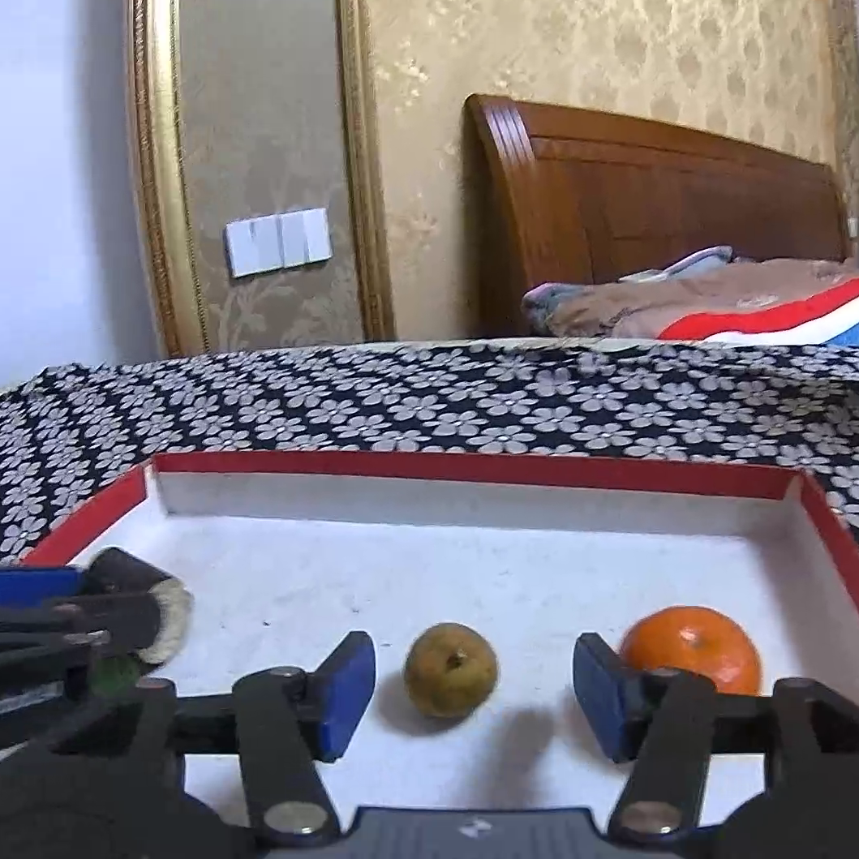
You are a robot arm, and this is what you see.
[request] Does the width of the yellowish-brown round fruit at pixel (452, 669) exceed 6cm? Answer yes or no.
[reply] No
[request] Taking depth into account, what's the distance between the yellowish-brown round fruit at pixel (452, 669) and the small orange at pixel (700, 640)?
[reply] 7.0cm
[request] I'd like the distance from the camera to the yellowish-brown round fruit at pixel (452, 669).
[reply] 16.7cm
